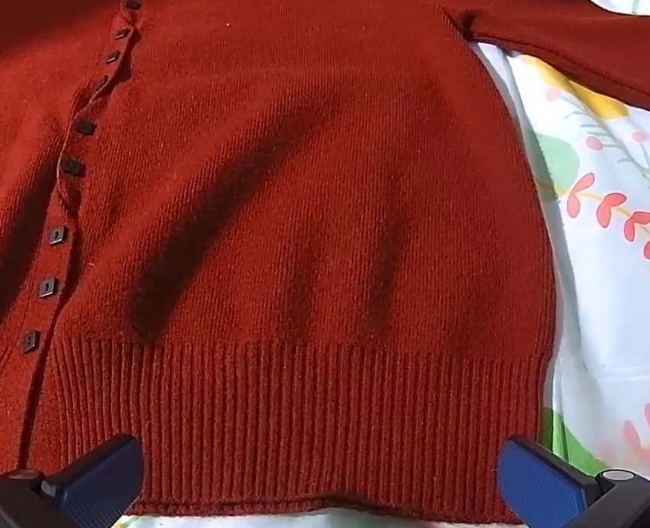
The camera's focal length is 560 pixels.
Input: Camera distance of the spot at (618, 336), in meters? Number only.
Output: 0.23
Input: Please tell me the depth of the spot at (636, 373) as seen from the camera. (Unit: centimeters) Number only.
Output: 22
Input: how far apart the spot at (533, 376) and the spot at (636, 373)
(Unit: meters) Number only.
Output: 0.05
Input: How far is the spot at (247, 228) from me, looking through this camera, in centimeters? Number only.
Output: 25
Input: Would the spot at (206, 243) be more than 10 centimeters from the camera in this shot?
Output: yes
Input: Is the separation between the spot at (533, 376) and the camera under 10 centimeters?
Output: no
